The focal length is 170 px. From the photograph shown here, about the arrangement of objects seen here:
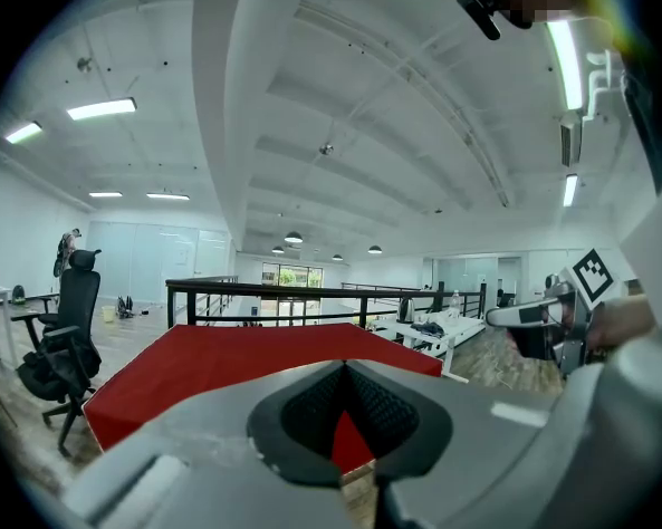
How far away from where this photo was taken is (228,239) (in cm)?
492.1

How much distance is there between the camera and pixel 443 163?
2.800 m

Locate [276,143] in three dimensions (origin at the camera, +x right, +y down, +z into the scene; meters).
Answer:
(-1.123, -2.467, 2.995)

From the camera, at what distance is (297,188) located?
15.037ft

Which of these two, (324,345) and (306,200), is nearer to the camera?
(324,345)

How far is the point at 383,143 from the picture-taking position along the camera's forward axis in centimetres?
253.6

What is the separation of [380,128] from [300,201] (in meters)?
3.230

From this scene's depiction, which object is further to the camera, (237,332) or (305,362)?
(237,332)

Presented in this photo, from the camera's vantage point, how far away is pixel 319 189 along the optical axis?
15.033 feet

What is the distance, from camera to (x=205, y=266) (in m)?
4.491

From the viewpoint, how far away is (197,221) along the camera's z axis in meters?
4.394

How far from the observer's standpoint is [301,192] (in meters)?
4.693

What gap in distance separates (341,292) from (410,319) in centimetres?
63.0

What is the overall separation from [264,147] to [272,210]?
261.0cm

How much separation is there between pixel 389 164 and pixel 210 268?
555.9cm

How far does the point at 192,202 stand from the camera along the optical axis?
408.9 centimetres

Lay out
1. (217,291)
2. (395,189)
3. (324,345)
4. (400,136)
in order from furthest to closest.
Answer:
(395,189) > (400,136) > (217,291) > (324,345)

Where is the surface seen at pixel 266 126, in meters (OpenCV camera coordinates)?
(-1.189, -2.509, 2.535)

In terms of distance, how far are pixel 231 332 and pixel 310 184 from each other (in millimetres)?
4357

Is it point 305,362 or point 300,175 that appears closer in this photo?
point 305,362

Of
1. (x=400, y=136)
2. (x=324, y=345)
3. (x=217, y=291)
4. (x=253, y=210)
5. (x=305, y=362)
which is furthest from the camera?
(x=253, y=210)

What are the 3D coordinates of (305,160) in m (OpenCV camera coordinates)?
(-0.564, -2.246, 3.335)

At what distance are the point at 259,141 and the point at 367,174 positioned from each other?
8.325ft
